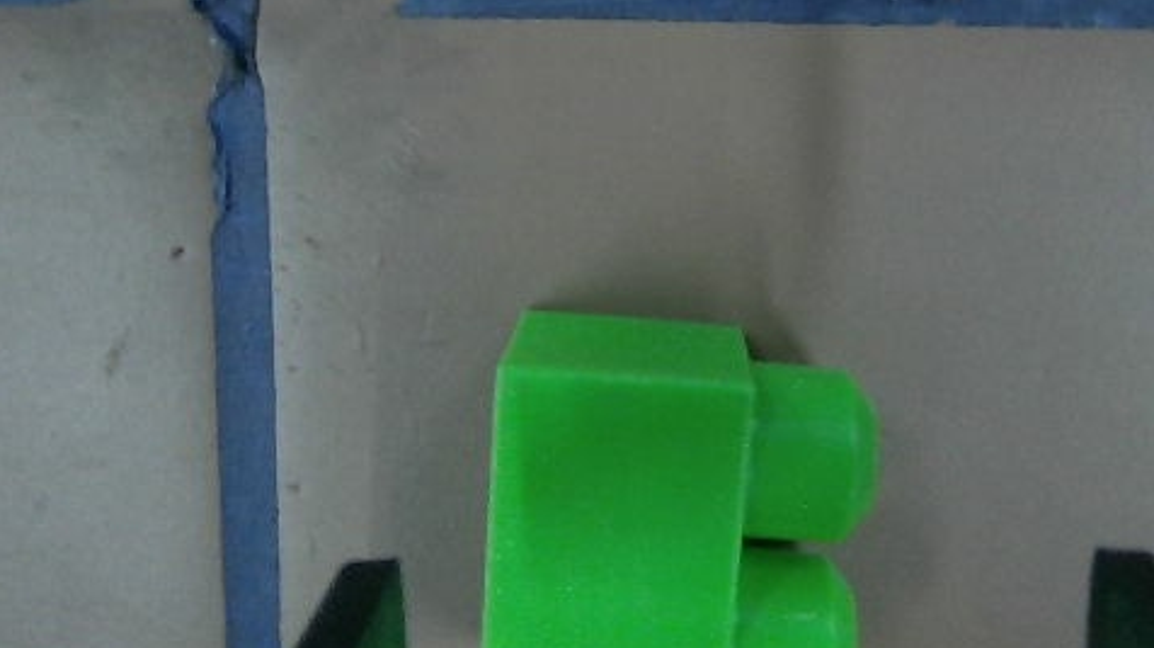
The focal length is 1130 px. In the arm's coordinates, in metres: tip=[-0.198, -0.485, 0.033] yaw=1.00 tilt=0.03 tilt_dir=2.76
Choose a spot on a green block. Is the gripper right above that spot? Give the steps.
Green block: at (643, 629)
Going straight down, the gripper lands at: (738, 569)
Offset right in the image ≈ -0.013 m
Offset up in the image ≈ -0.009 m
Image right, in the arm's axes = (cos(yaw), sin(yaw)) = (cos(1.00), sin(1.00)) = (0.540, 0.841)
Image up, in the arm's axes = (-sin(yaw), cos(yaw)) = (-0.841, 0.540)
Move = offset right × image right + offset up × image up = -0.013 × (0.540, 0.841) + (-0.009) × (-0.841, 0.540) = (0.001, -0.016) m
Goal = tip + move = (-0.198, -0.485) + (0.001, -0.016) = (-0.197, -0.501) m
Distance to move = √(0.001² + (-0.016)²) = 0.016 m
Lined up (within 0.02 m)? 0.016 < 0.02, so yes
